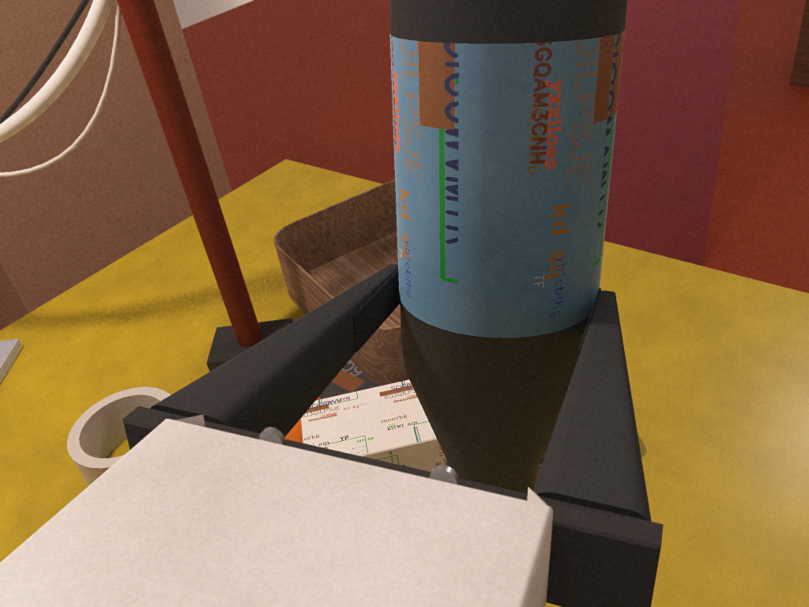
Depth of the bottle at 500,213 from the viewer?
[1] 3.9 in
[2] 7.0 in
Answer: 2
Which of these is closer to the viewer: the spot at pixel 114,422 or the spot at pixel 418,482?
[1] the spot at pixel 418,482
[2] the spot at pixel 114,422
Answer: 1
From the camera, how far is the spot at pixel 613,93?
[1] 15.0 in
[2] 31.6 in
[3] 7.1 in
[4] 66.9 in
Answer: 3
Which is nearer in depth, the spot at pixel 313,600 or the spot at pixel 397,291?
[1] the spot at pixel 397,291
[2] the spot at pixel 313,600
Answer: 2
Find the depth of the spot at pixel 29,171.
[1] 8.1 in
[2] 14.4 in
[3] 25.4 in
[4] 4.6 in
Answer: 3
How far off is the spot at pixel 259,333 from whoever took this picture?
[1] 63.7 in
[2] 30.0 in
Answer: 2
